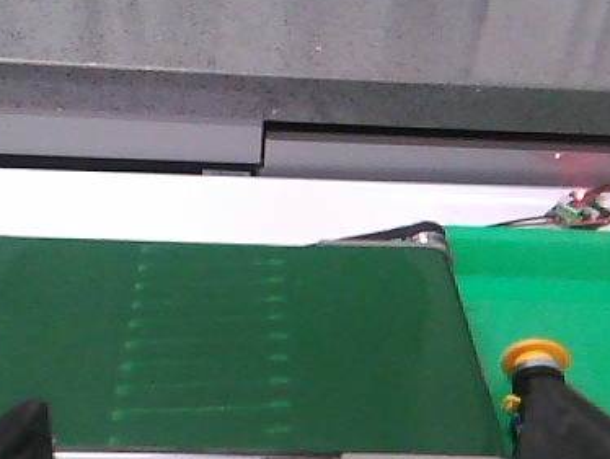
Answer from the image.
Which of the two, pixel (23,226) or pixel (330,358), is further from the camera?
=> pixel (23,226)
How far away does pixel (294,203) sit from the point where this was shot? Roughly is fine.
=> 24 in
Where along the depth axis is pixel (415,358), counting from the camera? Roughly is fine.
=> 16 in
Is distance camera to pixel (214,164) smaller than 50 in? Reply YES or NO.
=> YES
